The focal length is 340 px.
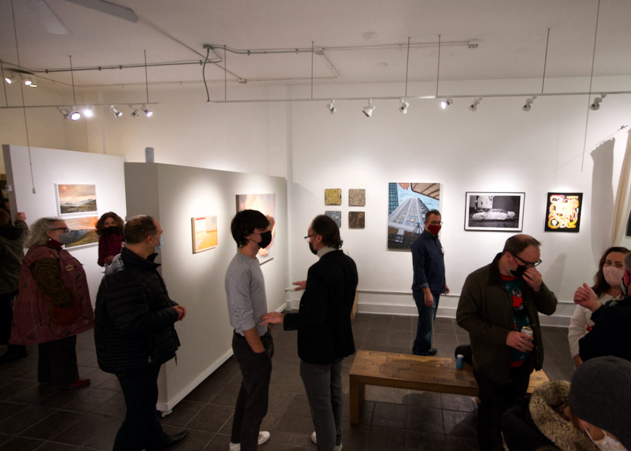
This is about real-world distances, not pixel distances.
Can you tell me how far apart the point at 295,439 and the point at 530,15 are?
15.1 ft

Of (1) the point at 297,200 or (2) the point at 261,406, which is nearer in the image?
(2) the point at 261,406

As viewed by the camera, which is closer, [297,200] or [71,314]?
[71,314]

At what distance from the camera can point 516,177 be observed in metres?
5.61

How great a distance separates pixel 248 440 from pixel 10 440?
2275 millimetres

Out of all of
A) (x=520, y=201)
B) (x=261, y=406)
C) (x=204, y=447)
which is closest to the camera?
(x=261, y=406)

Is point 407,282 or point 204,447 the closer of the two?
point 204,447

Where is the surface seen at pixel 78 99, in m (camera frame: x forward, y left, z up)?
(7.06, 4.92, 2.62)

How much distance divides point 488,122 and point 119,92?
7.01 meters

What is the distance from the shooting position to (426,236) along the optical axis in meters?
4.11

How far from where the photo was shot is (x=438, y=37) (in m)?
3.98

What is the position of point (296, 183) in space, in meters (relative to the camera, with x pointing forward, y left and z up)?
(6.34, 0.36, 0.78)

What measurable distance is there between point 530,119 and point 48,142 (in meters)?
8.84

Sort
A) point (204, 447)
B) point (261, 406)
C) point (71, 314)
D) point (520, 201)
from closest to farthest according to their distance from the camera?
point (261, 406), point (204, 447), point (71, 314), point (520, 201)

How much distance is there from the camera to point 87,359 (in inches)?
177

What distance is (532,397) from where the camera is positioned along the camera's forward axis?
51.9 inches

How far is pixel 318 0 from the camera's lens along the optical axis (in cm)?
314

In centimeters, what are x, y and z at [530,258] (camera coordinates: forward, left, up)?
(234, -147, -23)

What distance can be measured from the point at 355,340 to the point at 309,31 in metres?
4.12

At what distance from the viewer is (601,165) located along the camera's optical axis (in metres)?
5.36

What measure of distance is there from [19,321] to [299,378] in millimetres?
2937

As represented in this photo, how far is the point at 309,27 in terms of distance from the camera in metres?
3.73

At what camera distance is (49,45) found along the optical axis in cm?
436
